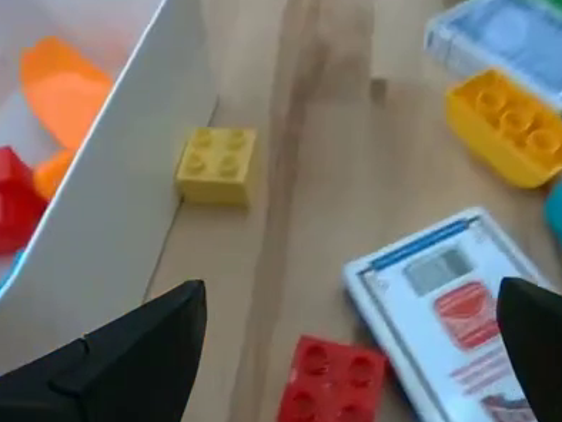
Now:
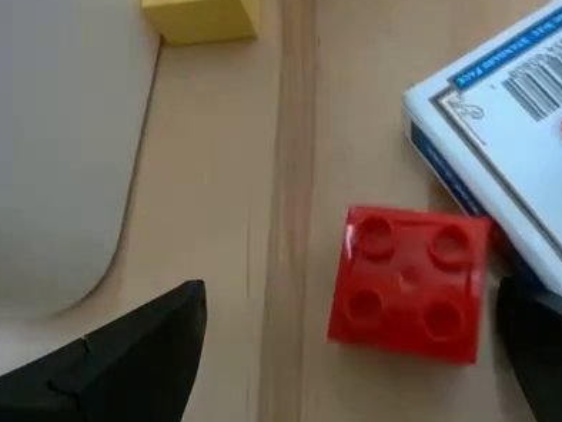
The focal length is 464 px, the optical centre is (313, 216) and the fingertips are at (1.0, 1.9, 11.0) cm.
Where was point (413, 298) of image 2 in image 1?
[334, 402]
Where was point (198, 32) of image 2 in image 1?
[210, 199]
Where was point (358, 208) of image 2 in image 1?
[306, 338]
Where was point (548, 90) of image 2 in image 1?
[428, 279]
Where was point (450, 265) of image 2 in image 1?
[359, 383]
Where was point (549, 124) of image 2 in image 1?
[426, 300]
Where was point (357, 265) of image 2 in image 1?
[300, 376]
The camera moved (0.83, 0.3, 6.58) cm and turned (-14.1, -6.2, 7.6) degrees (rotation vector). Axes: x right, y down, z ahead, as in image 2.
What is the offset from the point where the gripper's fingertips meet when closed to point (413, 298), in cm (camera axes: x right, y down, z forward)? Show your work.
Same point in image 1: (334, 402)
Lens distortion: small
Without the rotation = (334, 402) rotated by (14.1, 6.2, -7.6) degrees = (398, 273)
Parallax in y = 273 - 298 = -25 px
Pixels from centre = 273 - 216 = 57 px
Depth = (focal length × move down - pixels from centre × move ahead) / parallax = (464 × 0.3 - 57 × 6.58) / (-25) = (139.2 - 375.06) / (-25) = -235.86 / (-25) = 9.4 cm
Right of the camera = (x - centre x) × depth / focal length = (413 - 313) × 9.4 / 464 = 2.0 cm
Down from the camera = (y - centre y) × depth / focal length = (298 - 216) × 9.4 / 464 = 1.7 cm
Offset = (right, down, depth) - fingertips = (2.0, 1.7, 9.4) - (1.0, 1.9, 11.0) = (1.0, -0.2, -1.6) cm
Would closing now pinch that exact spot? yes
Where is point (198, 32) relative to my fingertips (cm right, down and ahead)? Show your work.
Same point in image 1: (210, 199)
Lens distortion: small
Without the rotation = (210, 199) rotated by (14.1, 6.2, -7.6) degrees = (250, 94)
Parallax in y = 94 - 32 = 62 px
Pixels from centre = 94 - 216 = -122 px
Depth = (focal length × move down - pixels from centre × move ahead) / parallax = (464 × 0.3 - (-122) × 6.58) / 62 = (139.2 - (-802.76)) / 62 = 941.96 / 62 = 15.2 cm
Right of the camera = (x - centre x) × depth / focal length = (198 - 313) × 15.2 / 464 = -3.8 cm
Down from the camera = (y - centre y) × depth / focal length = (32 - 216) × 15.2 / 464 = -6.0 cm
Offset = (right, down, depth) - fingertips = (-3.8, -6.0, 15.2) - (1.0, 1.9, 11.0) = (-4.8, -7.9, 4.2) cm
Would closing now pinch that exact spot? no
